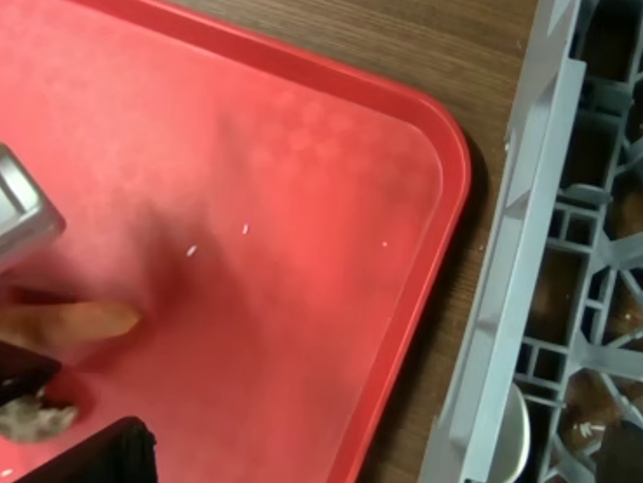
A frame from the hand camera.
Seen from the wrist camera, the red tray at pixel <196, 135> is offset from the fingertips by 10.5 centimeters left.
The fingertips would draw level with the red tray at pixel <196, 135> after a forward move of 25.0 centimeters.
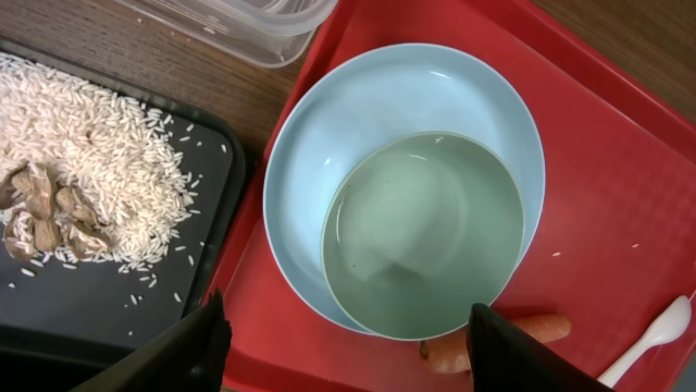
Seen from the wrist camera, the orange carrot at pixel <443, 350> is offset from the fingertips by 6.3 centimeters right.
The fingertips would draw level with the orange carrot at pixel <443, 350> after a forward move of 9.4 centimeters.
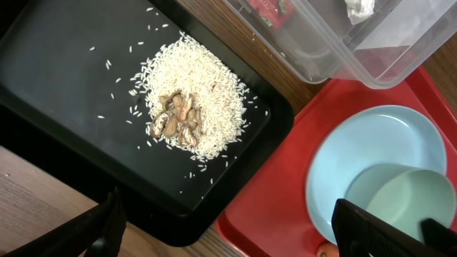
Seen from the wrist camera, the black tray at pixel <58, 85> is offset from the fingertips by 16.5 centimeters left.
The fingertips would draw level with the black tray at pixel <58, 85> after a forward move of 14.7 centimeters.
